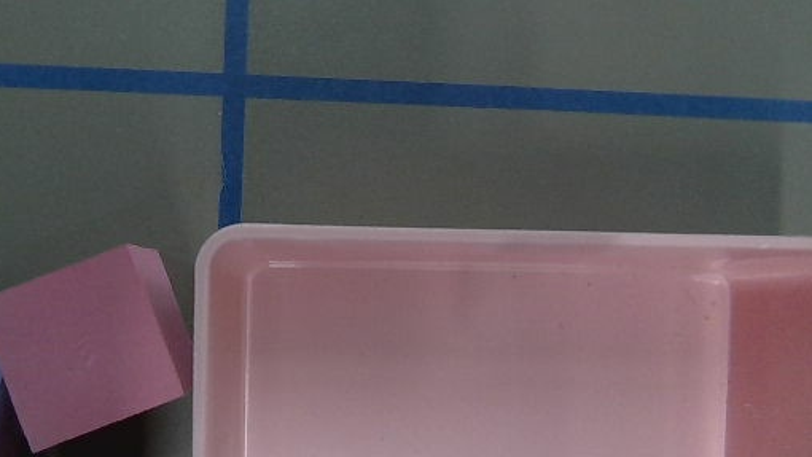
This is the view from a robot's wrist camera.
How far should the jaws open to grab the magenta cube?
Approx. 7.1 cm.
